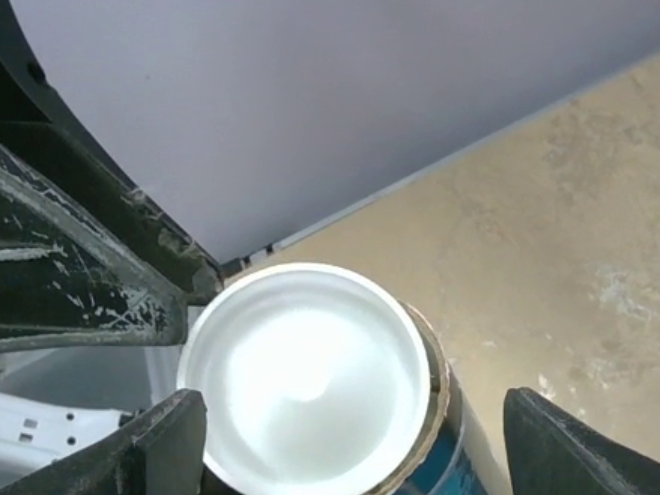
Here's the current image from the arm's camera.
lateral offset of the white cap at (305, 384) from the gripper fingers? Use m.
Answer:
0.013 metres to the left
